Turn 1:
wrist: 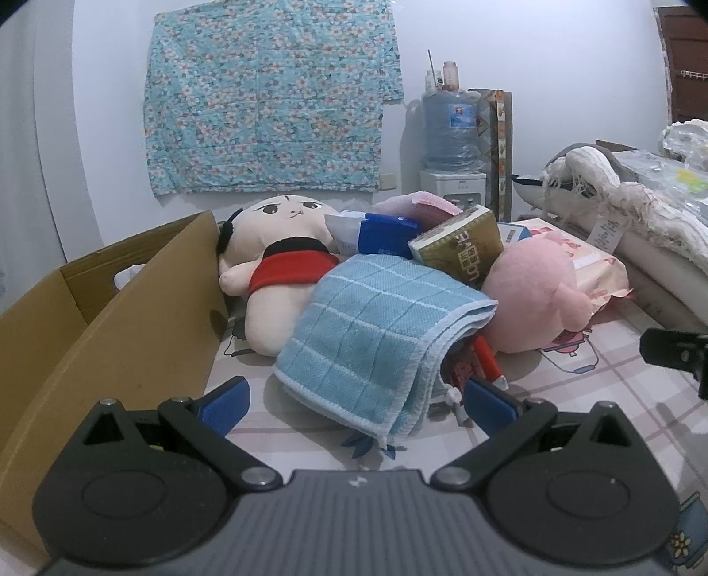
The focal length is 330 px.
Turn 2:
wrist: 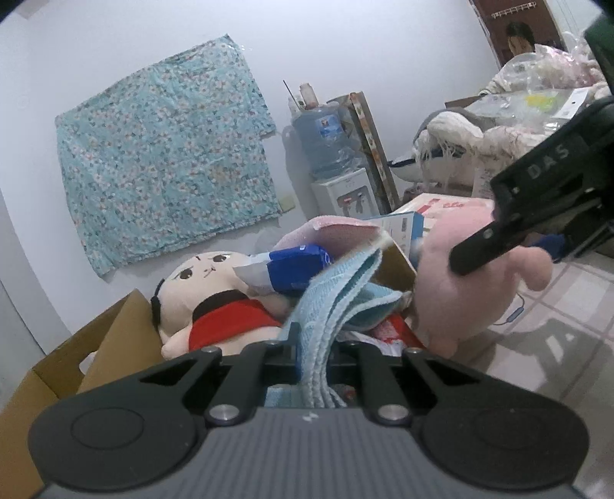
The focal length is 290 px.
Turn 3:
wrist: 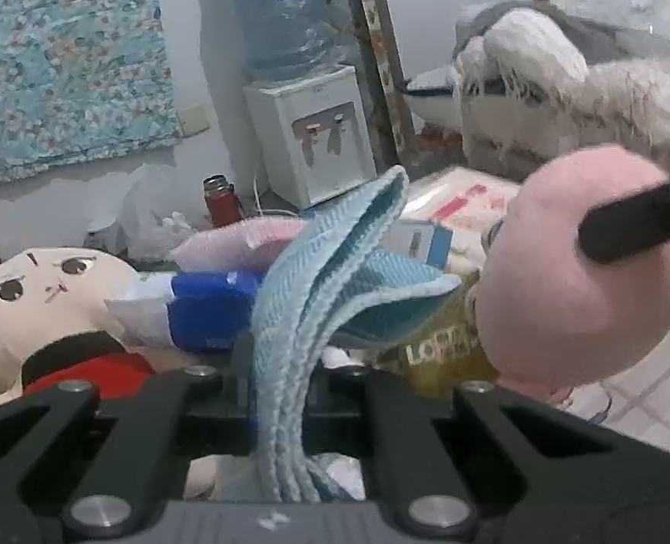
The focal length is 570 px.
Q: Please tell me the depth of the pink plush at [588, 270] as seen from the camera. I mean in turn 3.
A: about 21.7 centimeters
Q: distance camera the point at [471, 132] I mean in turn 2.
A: about 37.6 centimeters
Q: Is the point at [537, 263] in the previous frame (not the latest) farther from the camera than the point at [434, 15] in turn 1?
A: no
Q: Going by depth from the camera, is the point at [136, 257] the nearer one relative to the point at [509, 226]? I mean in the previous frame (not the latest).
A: no
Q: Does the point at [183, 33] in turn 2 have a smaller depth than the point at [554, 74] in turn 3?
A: no
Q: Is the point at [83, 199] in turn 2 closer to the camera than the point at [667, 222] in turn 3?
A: no
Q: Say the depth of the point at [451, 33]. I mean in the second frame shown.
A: about 149.4 centimeters
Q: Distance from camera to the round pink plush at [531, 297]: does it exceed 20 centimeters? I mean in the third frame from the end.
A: yes
